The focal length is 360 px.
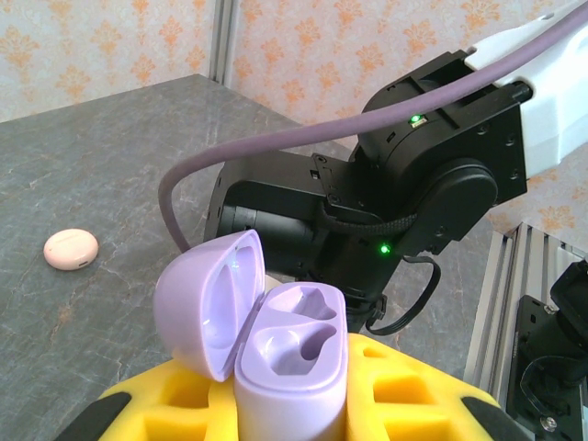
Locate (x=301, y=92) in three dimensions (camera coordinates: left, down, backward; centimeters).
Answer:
(-2.7, -28.1, -78.7)

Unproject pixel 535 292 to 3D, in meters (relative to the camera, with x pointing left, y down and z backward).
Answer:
(-0.361, 0.105, -0.526)

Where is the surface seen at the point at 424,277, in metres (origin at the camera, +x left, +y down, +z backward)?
(-0.186, 0.076, -0.494)

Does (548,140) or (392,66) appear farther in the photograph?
(392,66)

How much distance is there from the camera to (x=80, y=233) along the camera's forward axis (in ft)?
1.265

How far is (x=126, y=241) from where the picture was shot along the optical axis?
419 millimetres

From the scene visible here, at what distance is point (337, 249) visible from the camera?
22.1 centimetres

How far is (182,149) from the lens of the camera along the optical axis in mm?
587

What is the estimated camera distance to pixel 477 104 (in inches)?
6.33

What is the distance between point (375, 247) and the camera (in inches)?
8.34

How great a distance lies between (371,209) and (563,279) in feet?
1.009

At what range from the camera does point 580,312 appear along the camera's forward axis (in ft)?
1.151

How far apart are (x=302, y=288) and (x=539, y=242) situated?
2.273ft

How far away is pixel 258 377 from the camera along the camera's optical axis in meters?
0.061

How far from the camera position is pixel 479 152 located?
164 millimetres

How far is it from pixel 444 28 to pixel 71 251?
0.634m

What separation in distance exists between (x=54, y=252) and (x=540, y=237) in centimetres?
74.3

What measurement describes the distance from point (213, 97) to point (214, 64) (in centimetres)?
14.2

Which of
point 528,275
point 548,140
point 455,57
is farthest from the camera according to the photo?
point 528,275

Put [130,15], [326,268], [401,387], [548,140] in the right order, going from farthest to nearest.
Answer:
[130,15], [326,268], [548,140], [401,387]

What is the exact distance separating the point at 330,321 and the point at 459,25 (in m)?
0.661

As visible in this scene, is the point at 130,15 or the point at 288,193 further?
the point at 130,15

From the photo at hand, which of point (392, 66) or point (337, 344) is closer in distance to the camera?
point (337, 344)
